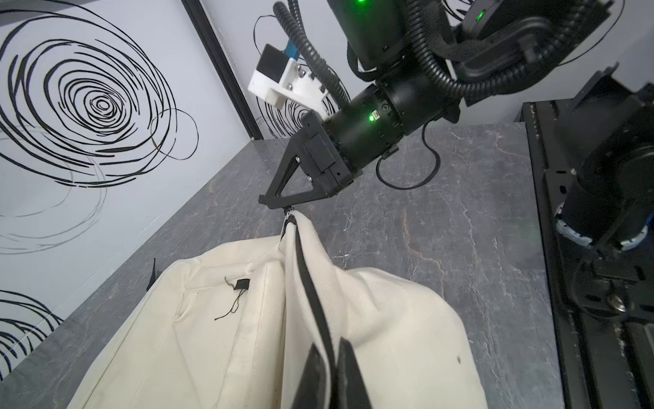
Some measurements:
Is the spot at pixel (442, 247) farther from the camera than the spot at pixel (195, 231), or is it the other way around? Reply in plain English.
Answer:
Ranking the spot at pixel (442, 247) and the spot at pixel (195, 231) by depth, the farther comes out as the spot at pixel (195, 231).
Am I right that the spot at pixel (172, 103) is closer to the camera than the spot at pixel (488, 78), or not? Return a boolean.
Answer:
False
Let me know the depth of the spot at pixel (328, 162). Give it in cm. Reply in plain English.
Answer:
From where the picture was taken, the spot at pixel (328, 162) is about 21.1cm away.
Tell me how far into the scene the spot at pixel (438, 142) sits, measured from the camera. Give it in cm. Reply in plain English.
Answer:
The spot at pixel (438, 142) sits 49.2cm from the camera.
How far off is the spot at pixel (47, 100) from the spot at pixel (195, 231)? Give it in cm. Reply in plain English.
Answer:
The distance from the spot at pixel (195, 231) to the spot at pixel (47, 100) is 33.1cm.
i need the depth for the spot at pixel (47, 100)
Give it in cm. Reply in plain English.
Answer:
Looking through the camera, the spot at pixel (47, 100) is about 46.3cm away.
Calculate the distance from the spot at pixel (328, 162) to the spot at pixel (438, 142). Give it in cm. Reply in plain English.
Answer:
Measured in 3D, the distance from the spot at pixel (328, 162) to the spot at pixel (438, 142) is 36.6cm.
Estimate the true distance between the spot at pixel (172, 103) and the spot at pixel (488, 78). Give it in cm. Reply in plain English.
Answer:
Between the spot at pixel (172, 103) and the spot at pixel (488, 78), the distance is 70.4cm.
